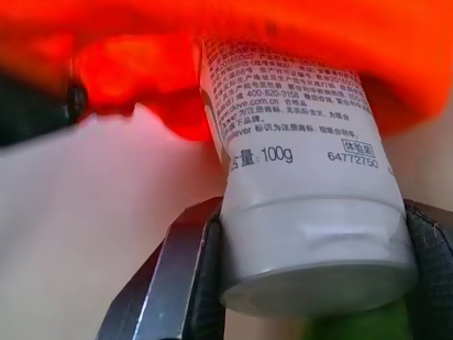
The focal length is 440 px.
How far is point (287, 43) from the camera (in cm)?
9.7
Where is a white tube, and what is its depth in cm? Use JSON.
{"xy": [312, 209], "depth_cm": 7.8}
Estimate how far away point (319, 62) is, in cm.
10.2
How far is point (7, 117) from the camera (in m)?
0.094
